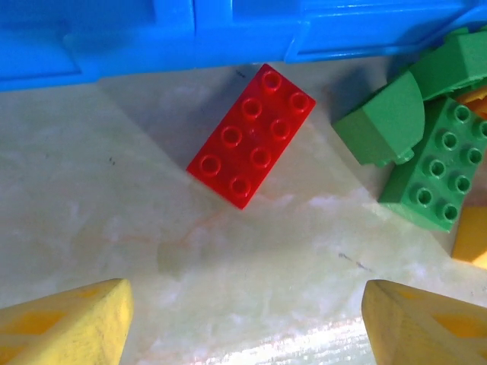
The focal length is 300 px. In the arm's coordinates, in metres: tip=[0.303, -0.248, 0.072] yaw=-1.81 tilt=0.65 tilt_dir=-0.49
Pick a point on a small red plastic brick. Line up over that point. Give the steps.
Small red plastic brick: at (244, 147)
Going straight down, the gripper lands at: (226, 254)
Gap right in the picture ~ 0.004 m
Gap up in the picture ~ 0.050 m
Picture right, in the arm's axes = (cos(yaw), sin(yaw)) = (cos(-1.81), sin(-1.81)) = (-0.237, -0.972)
Picture up, in the arm's axes = (-sin(yaw), cos(yaw)) = (0.972, -0.237)
Move = gap right * picture right + gap up * picture up = 0.004 * (-0.237, -0.972) + 0.050 * (0.972, -0.237) = (0.048, -0.016) m
Goal = tip + move = (0.303, -0.248) + (0.048, -0.016) = (0.351, -0.264) m
Length of the move = sqrt(0.048**2 + (-0.016)**2) = 0.051 m
Lined up before moving (within 0.02 m)? 0.051 >= 0.02, so no
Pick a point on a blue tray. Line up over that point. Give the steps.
Blue tray: at (56, 42)
Going straight down, the gripper lands at: (226, 254)
Gap right in the picture ~ -0.065 m
Gap up in the picture ~ 0.075 m
Picture right, in the arm's axes = (cos(yaw), sin(yaw)) = (cos(-1.81), sin(-1.81)) = (-0.237, -0.972)
Picture up, in the arm's axes = (-sin(yaw), cos(yaw)) = (0.972, -0.237)
Move = gap right * picture right + gap up * picture up = -0.065 * (-0.237, -0.972) + 0.075 * (0.972, -0.237) = (0.088, 0.045) m
Goal = tip + move = (0.303, -0.248) + (0.088, 0.045) = (0.391, -0.203) m
Length of the move = sqrt(0.088**2 + 0.045**2) = 0.099 m
Lined up before moving (within 0.02 m)? 0.099 >= 0.02, so no
